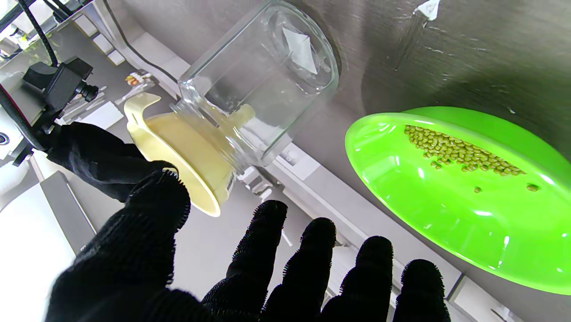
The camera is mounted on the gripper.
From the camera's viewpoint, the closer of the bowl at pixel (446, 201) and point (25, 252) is the bowl at pixel (446, 201).
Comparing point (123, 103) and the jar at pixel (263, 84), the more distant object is point (123, 103).
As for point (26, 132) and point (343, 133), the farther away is point (343, 133).
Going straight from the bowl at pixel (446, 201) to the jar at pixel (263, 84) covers 0.21 m.
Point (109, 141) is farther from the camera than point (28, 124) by 0.05 m.
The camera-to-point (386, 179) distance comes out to 0.25 m.
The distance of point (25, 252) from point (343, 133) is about 0.67 m.
